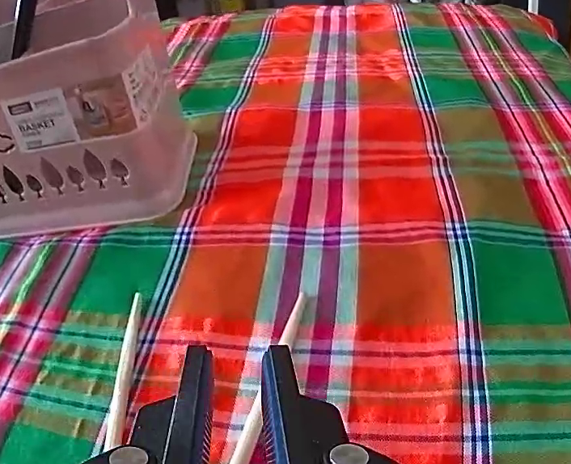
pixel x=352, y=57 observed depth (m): 0.413
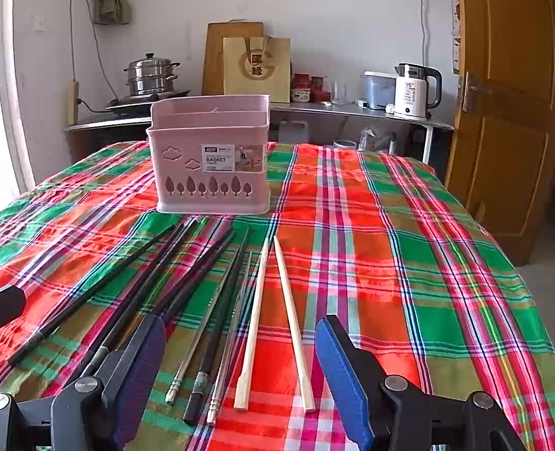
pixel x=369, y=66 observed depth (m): 1.502
